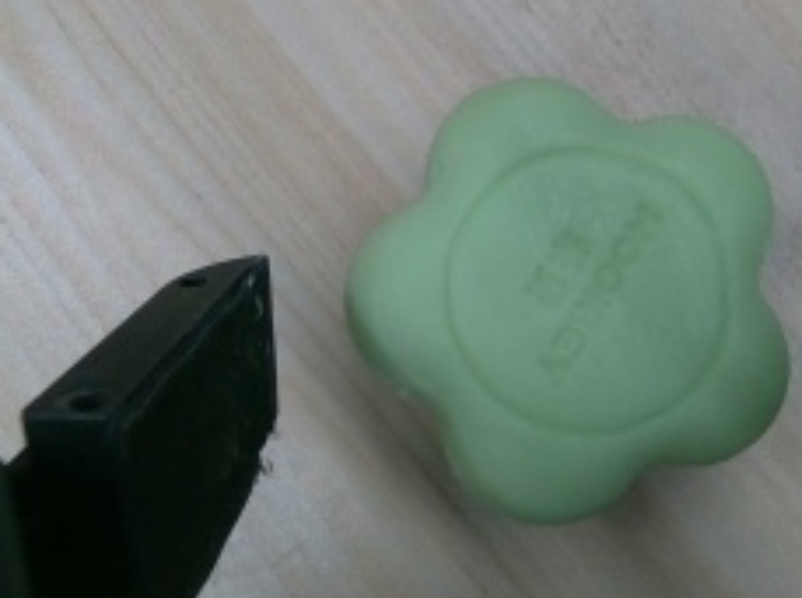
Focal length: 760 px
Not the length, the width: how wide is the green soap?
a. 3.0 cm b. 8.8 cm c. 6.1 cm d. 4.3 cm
c. 6.1 cm
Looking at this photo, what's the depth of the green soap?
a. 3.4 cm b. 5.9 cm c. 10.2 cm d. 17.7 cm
c. 10.2 cm
